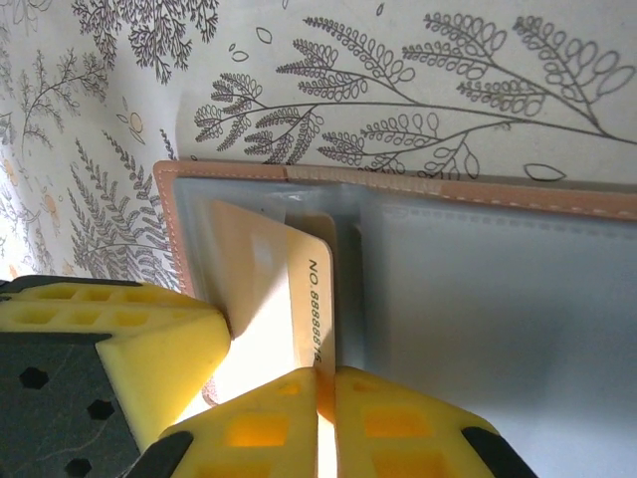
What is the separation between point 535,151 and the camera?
2.67 inches

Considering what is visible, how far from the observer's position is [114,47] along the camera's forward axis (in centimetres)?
13.4

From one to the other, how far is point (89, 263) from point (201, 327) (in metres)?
0.139

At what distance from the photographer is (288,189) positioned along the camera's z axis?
3.95 inches

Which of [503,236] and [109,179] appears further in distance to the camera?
[109,179]

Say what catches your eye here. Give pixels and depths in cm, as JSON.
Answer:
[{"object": "tan credit card", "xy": [268, 280], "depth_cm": 10.8}, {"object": "card holder", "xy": [518, 300], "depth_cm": 7.5}]

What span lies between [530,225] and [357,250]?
3.8 centimetres

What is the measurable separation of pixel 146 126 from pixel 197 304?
66 millimetres

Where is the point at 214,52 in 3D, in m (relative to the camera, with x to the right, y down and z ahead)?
(-0.030, -0.051, 0.107)

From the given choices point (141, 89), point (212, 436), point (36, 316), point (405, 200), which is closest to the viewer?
point (212, 436)

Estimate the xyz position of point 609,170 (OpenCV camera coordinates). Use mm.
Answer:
(47, -11, 62)

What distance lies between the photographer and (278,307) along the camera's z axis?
0.109 metres

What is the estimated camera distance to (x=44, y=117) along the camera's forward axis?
19.0 cm

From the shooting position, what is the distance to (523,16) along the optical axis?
6.3cm

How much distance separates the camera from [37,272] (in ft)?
0.963

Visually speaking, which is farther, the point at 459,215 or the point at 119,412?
the point at 119,412

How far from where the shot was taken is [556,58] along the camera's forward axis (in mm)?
62

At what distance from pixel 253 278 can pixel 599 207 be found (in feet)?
0.279
